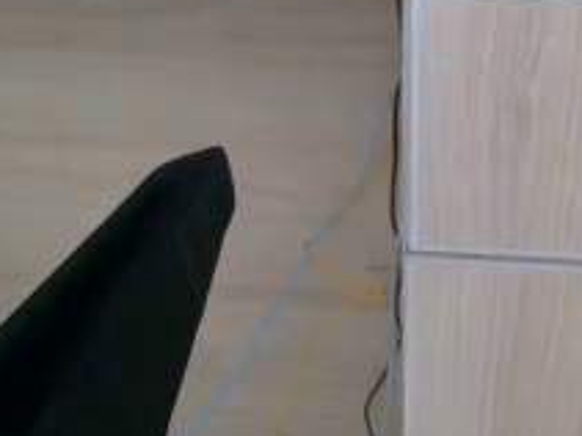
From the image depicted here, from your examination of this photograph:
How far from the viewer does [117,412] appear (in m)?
0.10

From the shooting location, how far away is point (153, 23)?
33.73 inches

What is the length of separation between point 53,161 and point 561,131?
28.72 inches

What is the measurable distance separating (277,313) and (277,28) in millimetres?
352

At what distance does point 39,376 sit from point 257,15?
2.462ft

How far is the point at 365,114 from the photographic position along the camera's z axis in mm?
852

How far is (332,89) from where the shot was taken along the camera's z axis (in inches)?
33.28

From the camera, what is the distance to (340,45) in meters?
0.81

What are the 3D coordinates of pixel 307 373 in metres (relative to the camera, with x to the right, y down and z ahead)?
(0.026, 0.186, 1.091)

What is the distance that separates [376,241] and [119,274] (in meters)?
0.84

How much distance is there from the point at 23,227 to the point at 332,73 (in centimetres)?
41.2

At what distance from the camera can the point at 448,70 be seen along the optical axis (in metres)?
0.33

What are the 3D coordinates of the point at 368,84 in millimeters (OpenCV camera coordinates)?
(74, -122, 832)

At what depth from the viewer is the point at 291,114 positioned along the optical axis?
2.873 ft

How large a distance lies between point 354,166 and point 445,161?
0.53m

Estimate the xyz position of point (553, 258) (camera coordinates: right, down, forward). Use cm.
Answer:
(11.6, 1.8, 38.4)

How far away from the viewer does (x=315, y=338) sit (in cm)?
105.2

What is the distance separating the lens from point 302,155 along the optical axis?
90.1 centimetres
